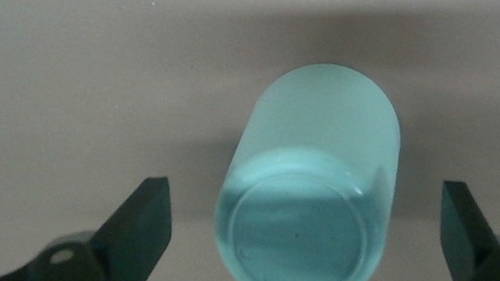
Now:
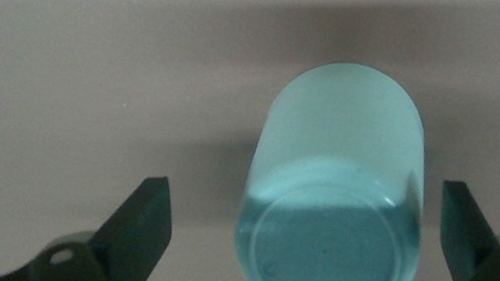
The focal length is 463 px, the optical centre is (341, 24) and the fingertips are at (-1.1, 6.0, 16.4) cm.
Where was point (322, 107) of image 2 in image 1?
[299, 104]
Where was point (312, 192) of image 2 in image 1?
[285, 181]
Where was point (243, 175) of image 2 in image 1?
[226, 169]
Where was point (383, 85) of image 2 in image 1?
[360, 84]
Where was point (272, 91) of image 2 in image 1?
[256, 91]
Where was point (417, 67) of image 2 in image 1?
[394, 67]
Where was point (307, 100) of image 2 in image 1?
[286, 98]
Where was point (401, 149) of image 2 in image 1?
[373, 142]
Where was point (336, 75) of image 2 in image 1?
[315, 75]
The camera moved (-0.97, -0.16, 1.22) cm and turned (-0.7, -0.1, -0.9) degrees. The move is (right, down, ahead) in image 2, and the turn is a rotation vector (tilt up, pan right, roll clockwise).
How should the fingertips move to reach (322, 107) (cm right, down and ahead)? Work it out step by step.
In image 1: (299, 104)
Lens distortion: small
Without the rotation = (299, 104) rotated by (0.7, 0.1, 0.9) degrees = (299, 98)
Disparity in x = 299 − 322 = -23 px
Pixels from centre = 299 − 341 = -42 px
Depth = (focal length × move right − pixels from centre × move ahead) / disparity = (463 × (-0.97) − (-42) × 1.22) / (-23) = (-449.11 − (-51.24)) / (-23) = -397.87 / (-23) = 17.3 cm
Right of the camera = (x − centre x) × depth / focal length = (322 − 341) × 17.3 / 463 = -0.7 cm
Down from the camera = (y − centre y) × depth / focal length = (107 − 24) × 17.3 / 463 = 3.1 cm
From the fingertips = (right, down, depth) − fingertips = (-0.7, 3.1, 17.3) − (-1.1, 6.0, 16.4) = (0.4, -2.9, 0.9) cm
Between the fingers? no
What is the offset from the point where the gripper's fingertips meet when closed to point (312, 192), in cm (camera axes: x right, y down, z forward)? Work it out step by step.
In image 1: (285, 181)
Lens distortion: small
Without the rotation = (285, 181) rotated by (0.7, 0.1, 0.9) degrees = (284, 174)
Disparity in x = 284 − 312 = -28 px
Pixels from centre = 284 − 341 = -57 px
Depth = (focal length × move right − pixels from centre × move ahead) / disparity = (463 × (-0.97) − (-57) × 1.22) / (-28) = (-449.11 − (-69.54)) / (-28) = -379.57 / (-28) = 13.6 cm
Right of the camera = (x − centre x) × depth / focal length = (312 − 341) × 13.6 / 463 = -0.9 cm
Down from the camera = (y − centre y) × depth / focal length = (192 − 24) × 13.6 / 463 = 4.9 cm
From the fingertips = (right, down, depth) − fingertips = (-0.9, 4.9, 13.6) − (-1.1, 6.0, 16.4) = (0.2, -1.1, -2.8) cm
Between the fingers? maybe
